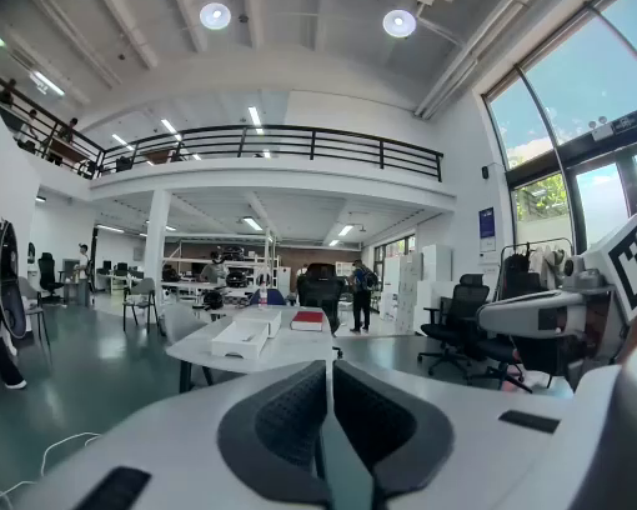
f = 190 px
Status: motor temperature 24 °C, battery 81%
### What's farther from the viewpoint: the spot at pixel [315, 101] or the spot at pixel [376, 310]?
the spot at pixel [376, 310]

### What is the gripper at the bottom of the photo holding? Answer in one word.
Nothing

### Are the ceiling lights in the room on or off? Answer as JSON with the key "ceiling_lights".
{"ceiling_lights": "on"}

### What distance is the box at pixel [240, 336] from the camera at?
approx. 0.77 m

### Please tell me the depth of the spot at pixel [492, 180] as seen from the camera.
approx. 2.18 m

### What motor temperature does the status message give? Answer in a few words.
24 °C

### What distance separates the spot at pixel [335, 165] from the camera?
approx. 2.89 m

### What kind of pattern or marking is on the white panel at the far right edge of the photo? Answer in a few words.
Black blocky shapes on white

